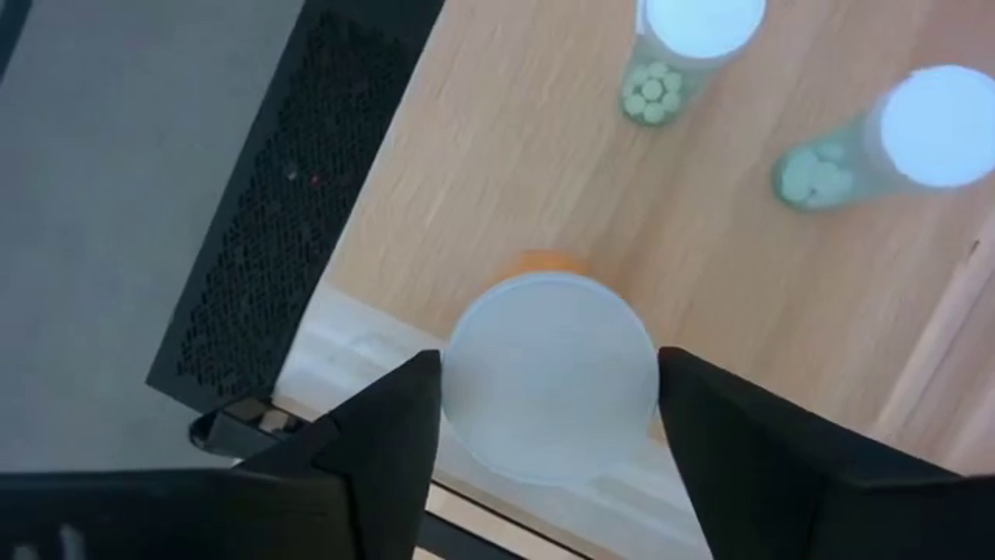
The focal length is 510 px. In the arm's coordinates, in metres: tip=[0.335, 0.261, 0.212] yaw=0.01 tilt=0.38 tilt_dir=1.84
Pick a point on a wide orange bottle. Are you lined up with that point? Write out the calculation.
Wide orange bottle: at (543, 374)
Spot straight below the gripper: (549, 372)
Error right in the picture ≈ -0.002 m
Error up in the picture ≈ 0.000 m
Picture right, in the arm's axes = (cos(yaw), sin(yaw)) = (cos(0.01), sin(0.01)) = (1.000, 0.010)
Picture up, in the arm's axes = (-sin(yaw), cos(yaw)) = (-0.010, 1.000)
Move = error right × picture right + error up × picture up = -0.002 × (1.000, 0.010) + 0.000 × (-0.010, 1.000) = (-0.002, 0.000) m
New position = tip + move = (0.335, 0.261) + (-0.002, 0.000) = (0.333, 0.261) m
Distance to move = √((-0.002)² + 0.000²) = 0.002 m
Lined up (within 0.02 m)? 0.002 < 0.02, so yes
